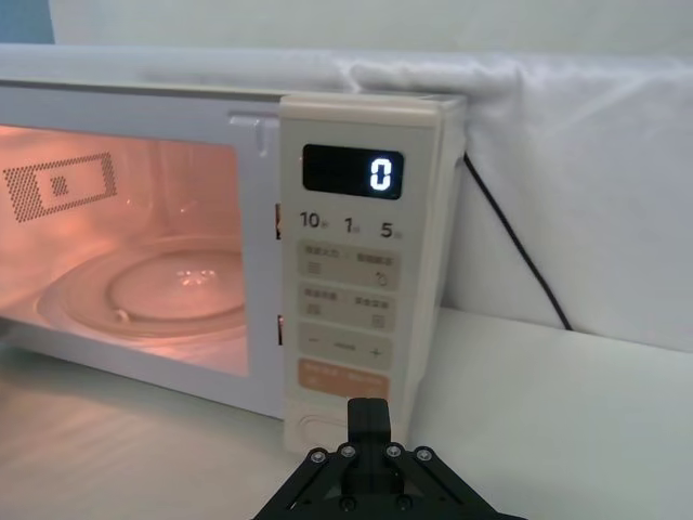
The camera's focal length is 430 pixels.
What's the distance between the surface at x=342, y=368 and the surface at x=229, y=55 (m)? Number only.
0.445
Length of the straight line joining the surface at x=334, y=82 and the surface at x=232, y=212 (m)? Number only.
0.229
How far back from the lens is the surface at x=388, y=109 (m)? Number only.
0.201
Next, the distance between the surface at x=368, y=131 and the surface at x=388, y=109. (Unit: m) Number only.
0.014
